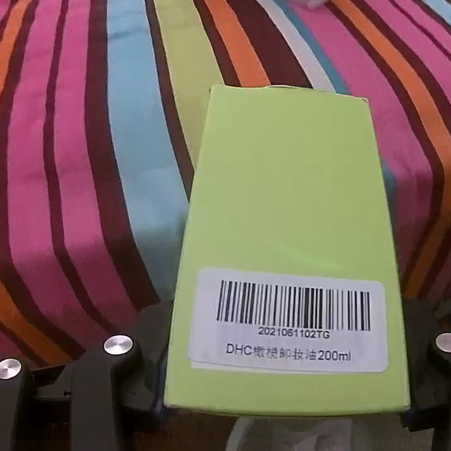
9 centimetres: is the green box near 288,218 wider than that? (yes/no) No.
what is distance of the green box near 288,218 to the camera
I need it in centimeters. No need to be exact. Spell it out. Eight centimetres.
